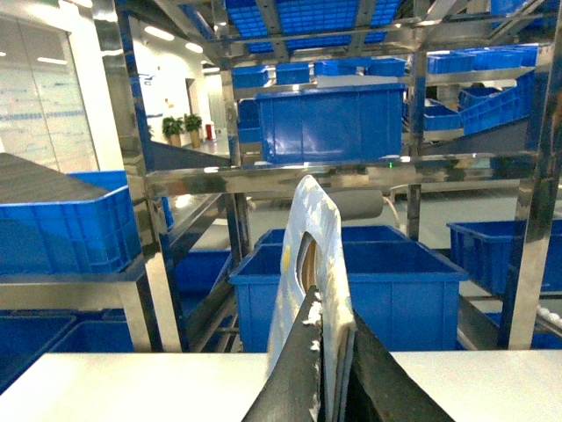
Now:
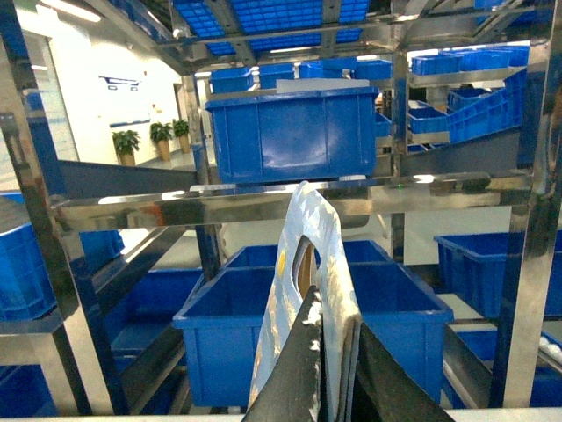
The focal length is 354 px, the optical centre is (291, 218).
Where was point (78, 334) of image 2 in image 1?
[158, 282]
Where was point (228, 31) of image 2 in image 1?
[271, 32]
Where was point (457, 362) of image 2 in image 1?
[468, 326]
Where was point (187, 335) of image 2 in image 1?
[240, 289]
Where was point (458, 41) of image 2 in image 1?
[474, 43]
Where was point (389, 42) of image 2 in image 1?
[411, 43]
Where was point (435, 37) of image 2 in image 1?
[454, 39]
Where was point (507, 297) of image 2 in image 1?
[514, 257]
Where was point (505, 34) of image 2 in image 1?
[517, 37]
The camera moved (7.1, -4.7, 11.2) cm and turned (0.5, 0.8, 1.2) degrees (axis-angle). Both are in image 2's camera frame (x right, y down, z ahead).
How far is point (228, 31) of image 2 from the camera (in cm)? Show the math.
Match in image 1: (271, 32)
Lens distortion: small
Without the rotation = (271, 32) rotated by (-0.5, -0.8, -1.2) degrees = (262, 36)
Disparity in x = 262 - 228 = 34 px
Pixels from centre = 262 - 291 = -29 px
Depth = (focal length * move right - pixels from centre * move ahead) / disparity = (354 * 7.1 - (-29) * 11.2) / 34 = (2513.4 - (-324.8)) / 34 = 2838.2 / 34 = 83.5 cm
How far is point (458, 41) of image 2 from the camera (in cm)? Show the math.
Match in image 1: (474, 43)
Lens distortion: small
Without the rotation = (474, 43) rotated by (-0.5, -0.8, -1.2) degrees = (463, 44)
Disparity in x = 463 - 458 = 5 px, too small to triangulate
Depth by eye ≈ 101.4 cm
